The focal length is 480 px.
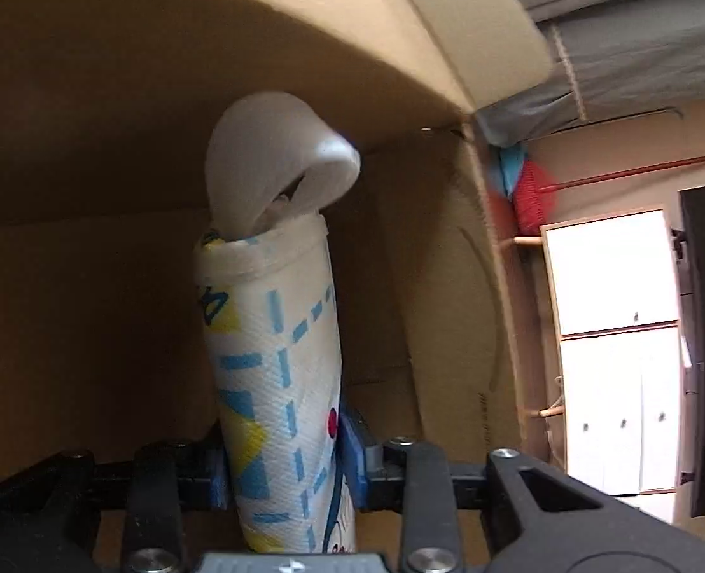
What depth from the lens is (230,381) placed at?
104mm

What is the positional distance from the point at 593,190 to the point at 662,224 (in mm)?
578

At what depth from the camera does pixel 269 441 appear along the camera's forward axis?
0.349 ft

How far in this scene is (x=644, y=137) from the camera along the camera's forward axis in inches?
83.72

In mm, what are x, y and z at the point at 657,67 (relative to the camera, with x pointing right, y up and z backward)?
(1445, 1024, -1710)

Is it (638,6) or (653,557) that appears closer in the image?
(653,557)

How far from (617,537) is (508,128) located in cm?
244.4

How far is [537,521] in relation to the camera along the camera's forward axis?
0.07 meters

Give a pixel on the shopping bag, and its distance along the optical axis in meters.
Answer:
(275, 342), 0.104 meters

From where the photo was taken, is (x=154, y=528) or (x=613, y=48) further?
(x=613, y=48)

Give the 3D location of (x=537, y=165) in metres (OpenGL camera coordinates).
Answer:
(1.040, 0.681, -2.471)

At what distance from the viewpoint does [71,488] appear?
2.95 inches

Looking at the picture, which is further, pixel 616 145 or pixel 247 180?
pixel 616 145

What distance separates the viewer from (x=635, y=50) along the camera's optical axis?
1672 mm

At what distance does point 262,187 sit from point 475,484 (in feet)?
0.25

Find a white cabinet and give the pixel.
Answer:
(613, 342)

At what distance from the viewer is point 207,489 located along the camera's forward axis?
98 millimetres

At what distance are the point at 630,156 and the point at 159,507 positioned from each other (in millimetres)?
2721

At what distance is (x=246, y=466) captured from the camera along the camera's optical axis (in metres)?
0.11
